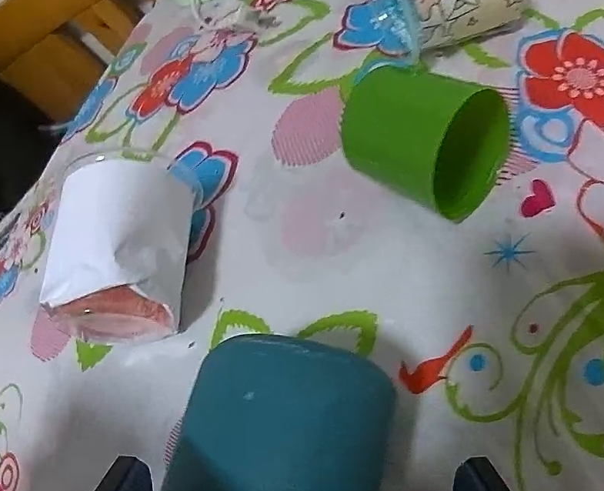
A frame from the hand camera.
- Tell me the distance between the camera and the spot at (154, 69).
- 39.5 cm
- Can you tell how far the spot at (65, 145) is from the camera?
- 41.3 cm
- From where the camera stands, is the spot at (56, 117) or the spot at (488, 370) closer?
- The spot at (488, 370)
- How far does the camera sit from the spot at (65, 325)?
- 20.1 cm
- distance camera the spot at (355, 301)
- 18.4 cm
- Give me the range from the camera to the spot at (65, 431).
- 22.5 cm
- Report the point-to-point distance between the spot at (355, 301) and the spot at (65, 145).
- 36.0 cm
